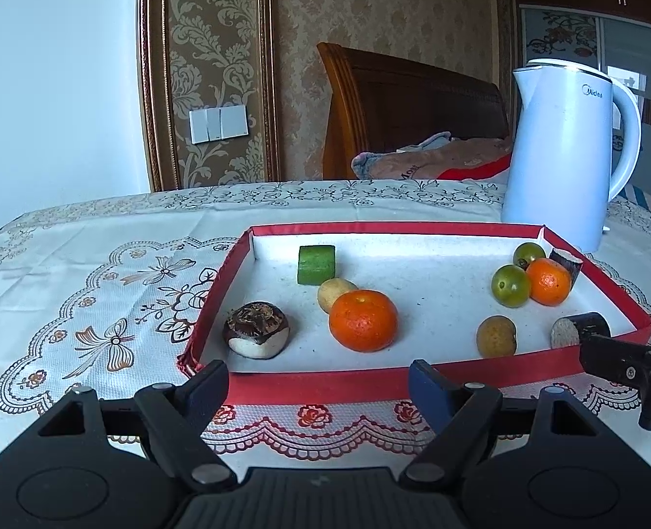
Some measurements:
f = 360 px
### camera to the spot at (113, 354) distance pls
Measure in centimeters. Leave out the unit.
22.4

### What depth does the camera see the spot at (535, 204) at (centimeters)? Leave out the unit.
38.8

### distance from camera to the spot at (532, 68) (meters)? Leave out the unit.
0.337

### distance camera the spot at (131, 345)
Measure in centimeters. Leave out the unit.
23.4

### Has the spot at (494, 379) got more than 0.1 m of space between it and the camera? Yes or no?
Yes

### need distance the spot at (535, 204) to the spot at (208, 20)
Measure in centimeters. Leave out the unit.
88.7

